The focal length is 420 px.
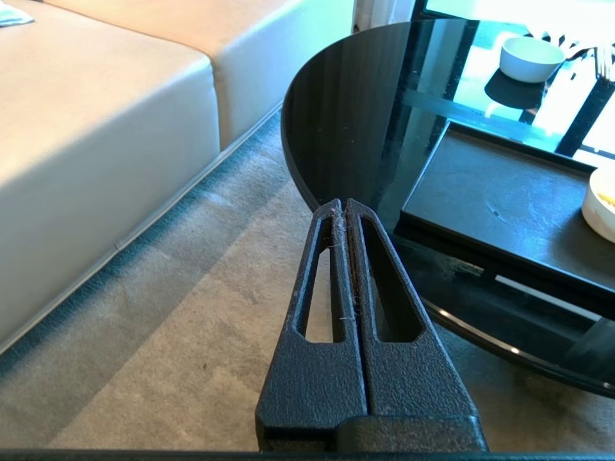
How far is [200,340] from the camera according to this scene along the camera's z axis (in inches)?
34.94

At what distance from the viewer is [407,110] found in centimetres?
73.4

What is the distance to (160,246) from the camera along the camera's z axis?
1.062m

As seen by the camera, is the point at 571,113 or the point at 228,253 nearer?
the point at 571,113

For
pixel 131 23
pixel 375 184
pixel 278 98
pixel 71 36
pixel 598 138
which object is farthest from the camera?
pixel 278 98

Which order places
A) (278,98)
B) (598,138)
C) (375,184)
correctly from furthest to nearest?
(278,98), (598,138), (375,184)

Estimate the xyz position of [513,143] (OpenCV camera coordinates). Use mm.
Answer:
(320, -134, 657)

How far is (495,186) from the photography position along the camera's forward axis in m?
0.593

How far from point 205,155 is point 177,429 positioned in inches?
24.56

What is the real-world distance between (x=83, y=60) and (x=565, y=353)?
3.077 ft

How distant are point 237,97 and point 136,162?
35.1 centimetres

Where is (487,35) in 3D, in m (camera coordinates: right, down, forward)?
(0.420, -0.454, 0.989)

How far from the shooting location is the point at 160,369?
0.838 m

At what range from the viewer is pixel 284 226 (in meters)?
1.129

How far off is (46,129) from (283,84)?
73.8 cm

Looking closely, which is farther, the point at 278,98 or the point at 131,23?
the point at 278,98

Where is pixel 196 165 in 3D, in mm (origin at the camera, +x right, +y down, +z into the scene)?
(-272, -158, 1043)

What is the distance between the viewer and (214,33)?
98.6 cm

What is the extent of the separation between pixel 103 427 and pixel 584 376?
76.0 centimetres

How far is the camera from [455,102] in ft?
2.515

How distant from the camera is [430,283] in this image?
47.4 centimetres

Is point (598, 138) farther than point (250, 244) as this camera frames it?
No

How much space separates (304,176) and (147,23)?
27.68 inches
